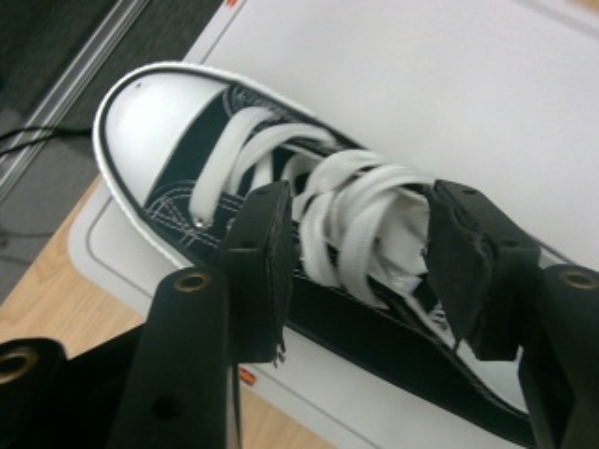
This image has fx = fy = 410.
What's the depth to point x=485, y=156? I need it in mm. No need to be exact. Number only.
189
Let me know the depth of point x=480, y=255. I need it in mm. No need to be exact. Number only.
80
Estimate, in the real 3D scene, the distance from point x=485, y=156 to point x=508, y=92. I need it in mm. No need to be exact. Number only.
35
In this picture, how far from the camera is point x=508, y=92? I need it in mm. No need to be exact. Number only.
192
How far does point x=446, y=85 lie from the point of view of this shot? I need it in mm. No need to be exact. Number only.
198
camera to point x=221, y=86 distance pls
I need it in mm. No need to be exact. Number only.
180
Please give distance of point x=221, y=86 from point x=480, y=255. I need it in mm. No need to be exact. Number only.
139
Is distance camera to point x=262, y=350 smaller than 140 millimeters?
yes
